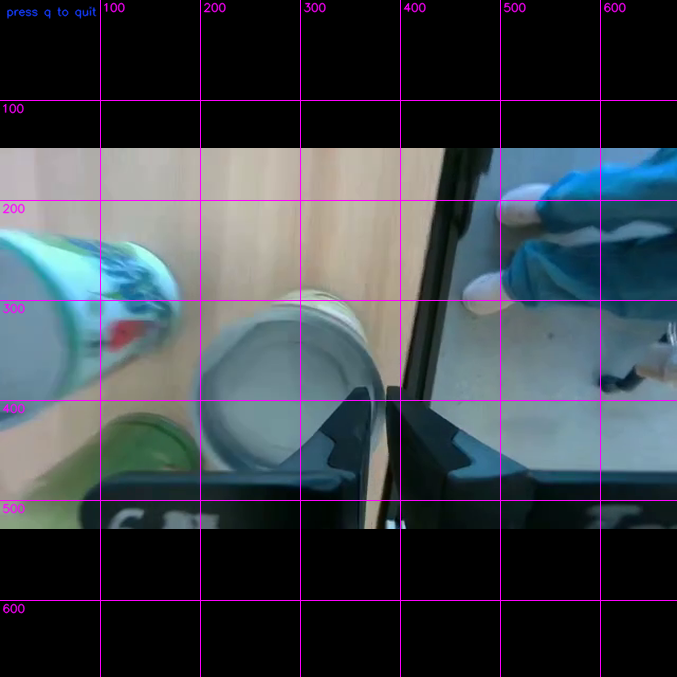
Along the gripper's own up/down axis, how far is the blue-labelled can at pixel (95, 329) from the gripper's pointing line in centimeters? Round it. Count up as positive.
+2
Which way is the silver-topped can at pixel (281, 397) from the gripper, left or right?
left
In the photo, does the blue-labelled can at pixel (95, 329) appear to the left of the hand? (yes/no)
yes
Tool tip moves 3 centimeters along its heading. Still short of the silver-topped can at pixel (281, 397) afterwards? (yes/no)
no
